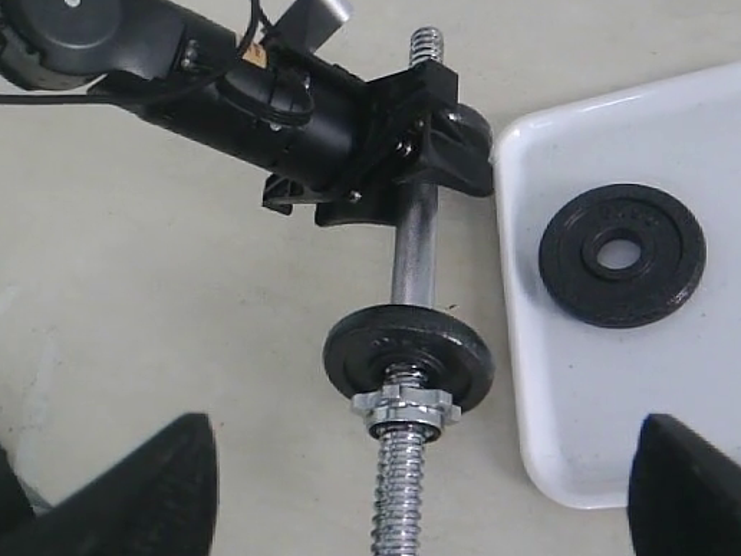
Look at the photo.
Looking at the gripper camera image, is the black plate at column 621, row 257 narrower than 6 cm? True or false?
false

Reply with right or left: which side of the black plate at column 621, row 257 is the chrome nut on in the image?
left

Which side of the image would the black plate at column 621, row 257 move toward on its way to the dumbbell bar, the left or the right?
left

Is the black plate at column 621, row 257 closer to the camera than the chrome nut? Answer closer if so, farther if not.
farther

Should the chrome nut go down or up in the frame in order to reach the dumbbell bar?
up

